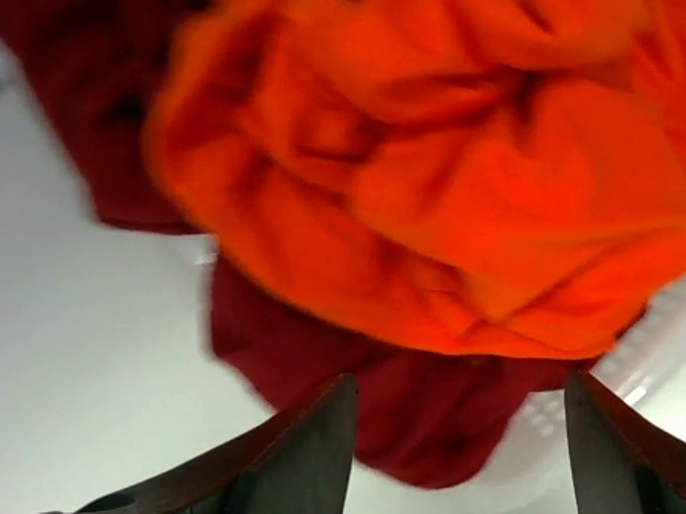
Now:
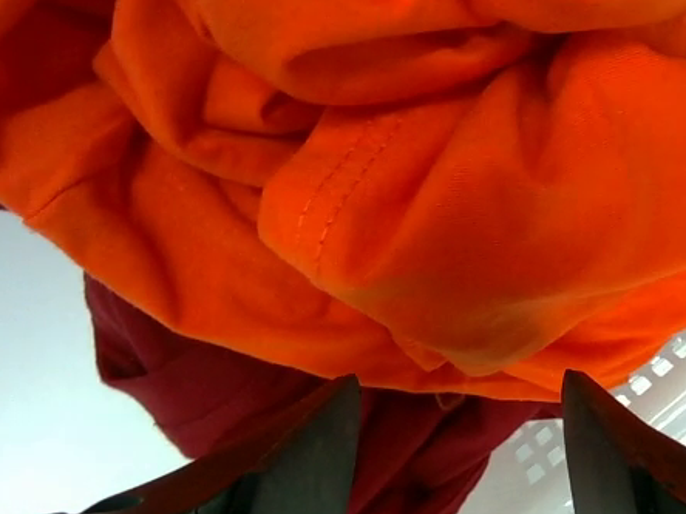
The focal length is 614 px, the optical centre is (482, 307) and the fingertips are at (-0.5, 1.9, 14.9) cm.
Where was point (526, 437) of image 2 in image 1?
[537, 406]
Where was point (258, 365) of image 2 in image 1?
[335, 332]
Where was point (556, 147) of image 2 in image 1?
[539, 152]
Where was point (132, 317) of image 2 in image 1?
[243, 300]
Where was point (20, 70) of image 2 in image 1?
[191, 124]
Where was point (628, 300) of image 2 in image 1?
[602, 267]
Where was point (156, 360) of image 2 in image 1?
[256, 336]
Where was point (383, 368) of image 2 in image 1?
[425, 332]
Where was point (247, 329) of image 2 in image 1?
[332, 299]
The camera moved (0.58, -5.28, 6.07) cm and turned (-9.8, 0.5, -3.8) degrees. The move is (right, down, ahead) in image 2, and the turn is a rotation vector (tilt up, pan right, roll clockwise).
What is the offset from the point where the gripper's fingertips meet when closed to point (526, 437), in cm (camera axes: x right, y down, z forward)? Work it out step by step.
In image 1: (537, 406)
Lens distortion: small
With the camera's turn undone = (537, 406) rotated by (9.8, -0.5, 3.8) degrees = (528, 303)
Parallax in y = 303 − 437 = -134 px
Pixels from centre = 303 − 307 = -4 px
Depth = (focal length × move down − pixels from centre × move ahead) ÷ parallax = (614 × (-5.28) − (-4) × 6.07) ÷ (-134) = (-3241.92 − (-24.28)) ÷ (-134) = -3217.64 ÷ (-134) = 24.0 cm
Right of the camera = (x − centre x) × depth ÷ focal length = (526 − 482) × 24.0 ÷ 614 = 1.7 cm
Down from the camera = (y − centre y) × depth ÷ focal length = (437 − 307) × 24.0 ÷ 614 = 5.1 cm
Offset = (right, down, depth) − fingertips = (1.7, 5.1, 24.0) − (-0.5, 1.9, 14.9) = (2.2, 3.2, 9.1) cm
Between the fingers? no
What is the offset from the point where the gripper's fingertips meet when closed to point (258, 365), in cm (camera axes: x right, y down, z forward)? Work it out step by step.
In image 1: (335, 332)
Lens distortion: small
With the camera's turn undone = (335, 332) rotated by (9.8, -0.5, 3.8) degrees = (330, 216)
Parallax in y = 216 − 365 = -149 px
Pixels from centre = 216 − 307 = -91 px
Depth = (focal length × move down − pixels from centre × move ahead) ÷ parallax = (614 × (-5.28) − (-91) × 6.07) ÷ (-149) = (-3241.92 − (-552.37)) ÷ (-149) = -2689.55 ÷ (-149) = 18.1 cm
Right of the camera = (x − centre x) × depth ÷ focal length = (258 − 482) × 18.1 ÷ 614 = -6.6 cm
Down from the camera = (y − centre y) × depth ÷ focal length = (365 − 307) × 18.1 ÷ 614 = 1.7 cm
Offset = (right, down, depth) − fingertips = (-6.6, 1.7, 18.1) − (-0.5, 1.9, 14.9) = (-6.1, -0.2, 3.2) cm
Between the fingers? no
